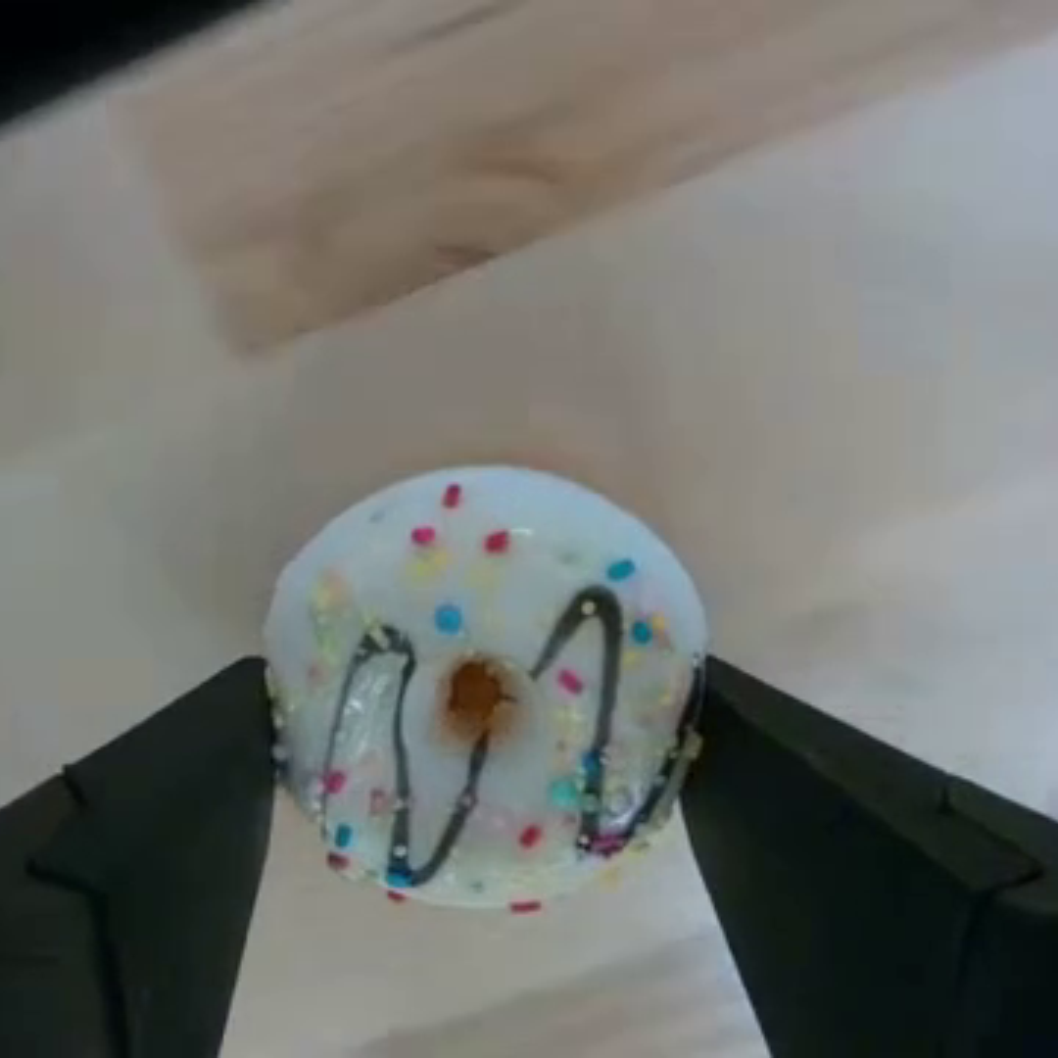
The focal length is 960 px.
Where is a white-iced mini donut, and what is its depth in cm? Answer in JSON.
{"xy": [489, 621], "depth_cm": 9.4}
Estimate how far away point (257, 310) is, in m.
0.104
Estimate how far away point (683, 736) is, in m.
0.096
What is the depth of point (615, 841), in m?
0.092
